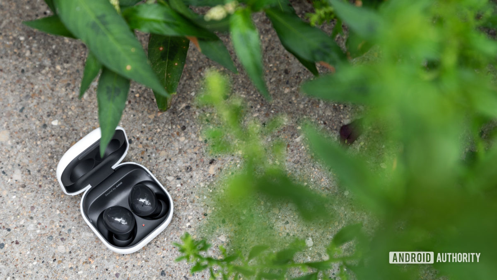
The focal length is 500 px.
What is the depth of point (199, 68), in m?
0.350
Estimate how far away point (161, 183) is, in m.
0.343
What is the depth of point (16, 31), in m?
0.347
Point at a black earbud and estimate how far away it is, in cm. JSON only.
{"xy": [119, 224], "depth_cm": 30.9}
